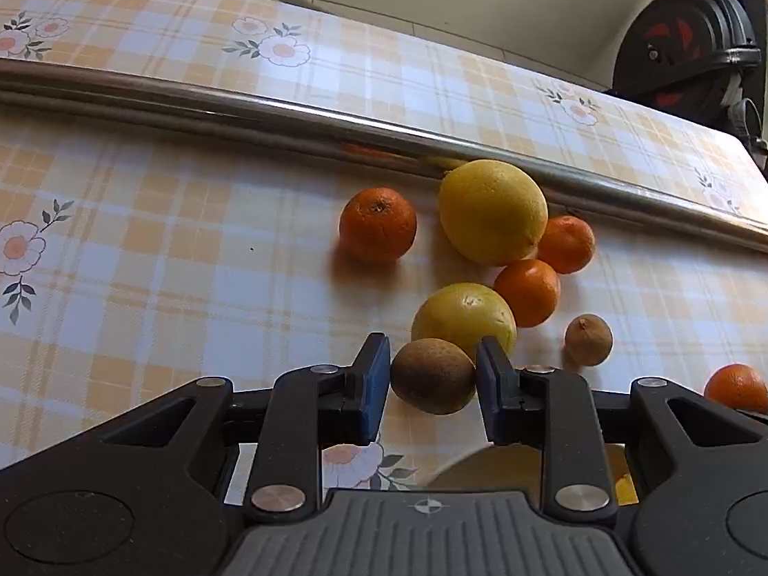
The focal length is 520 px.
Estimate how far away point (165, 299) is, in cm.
21.0
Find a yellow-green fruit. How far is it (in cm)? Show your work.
Location: (491, 204)
Edges: (439, 212), (547, 212)
Apparent size = 547 − 439 = 108 px
True size ≈ 5.7 cm
Depth = focal length × true size / apparent size = 520 × 5.7 / 108 = 27.4 cm
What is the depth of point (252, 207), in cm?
25.9
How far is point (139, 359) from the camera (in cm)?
18.9
